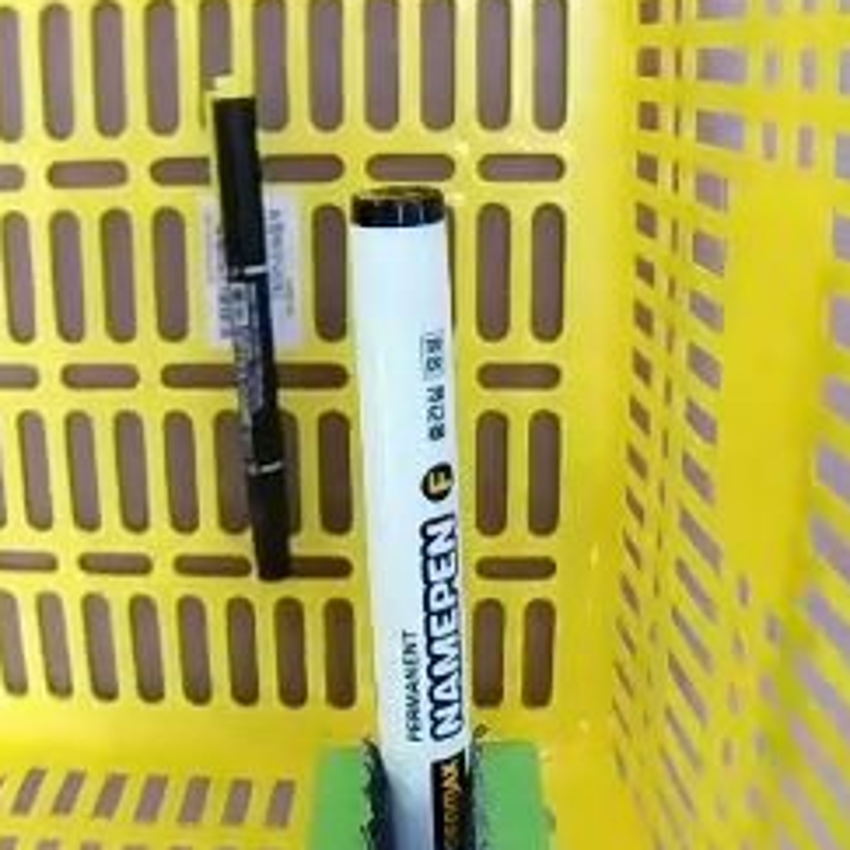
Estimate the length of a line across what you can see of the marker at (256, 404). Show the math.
Physical size ≈ 12.7 cm
Endpoints: (232, 94), (271, 579)
Apparent size = √((271 - 232)² + (579 - 94)²) = 487 px
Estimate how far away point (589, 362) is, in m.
0.32
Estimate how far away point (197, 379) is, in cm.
33.0
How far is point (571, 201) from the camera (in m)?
0.31
